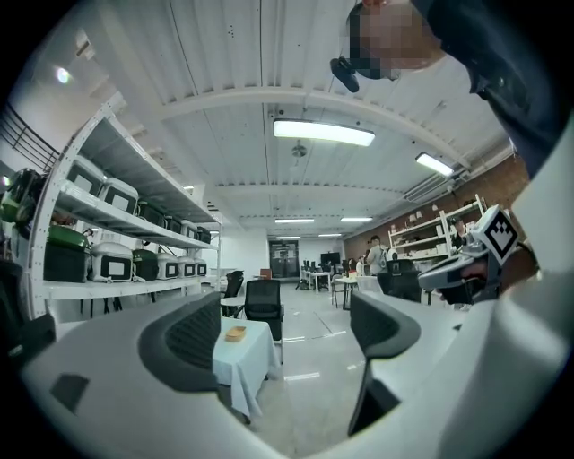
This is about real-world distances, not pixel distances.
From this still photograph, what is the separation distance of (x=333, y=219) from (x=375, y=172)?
2659mm

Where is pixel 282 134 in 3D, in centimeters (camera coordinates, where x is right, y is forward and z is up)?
(-4.2, 127.5, 99.4)

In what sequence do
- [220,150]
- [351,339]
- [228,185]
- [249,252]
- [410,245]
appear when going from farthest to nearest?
[249,252] → [410,245] → [228,185] → [220,150] → [351,339]

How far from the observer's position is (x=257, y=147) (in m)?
1.847

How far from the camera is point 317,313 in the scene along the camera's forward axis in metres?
2.702

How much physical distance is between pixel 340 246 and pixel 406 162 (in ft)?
14.911

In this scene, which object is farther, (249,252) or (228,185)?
(249,252)

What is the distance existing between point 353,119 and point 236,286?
315.3 cm

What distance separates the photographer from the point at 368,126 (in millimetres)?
1428

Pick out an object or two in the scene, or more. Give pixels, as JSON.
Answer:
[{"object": "container", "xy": [236, 333]}]

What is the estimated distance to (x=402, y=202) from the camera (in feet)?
11.465

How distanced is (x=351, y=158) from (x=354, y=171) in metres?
0.431

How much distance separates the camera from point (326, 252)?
5929 mm

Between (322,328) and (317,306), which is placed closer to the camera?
(322,328)

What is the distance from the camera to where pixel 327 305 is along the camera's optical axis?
3.160m

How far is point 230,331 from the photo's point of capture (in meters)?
0.838

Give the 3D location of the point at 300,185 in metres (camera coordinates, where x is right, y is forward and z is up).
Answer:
(0.307, 2.865, 0.937)

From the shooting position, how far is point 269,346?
92.4 centimetres
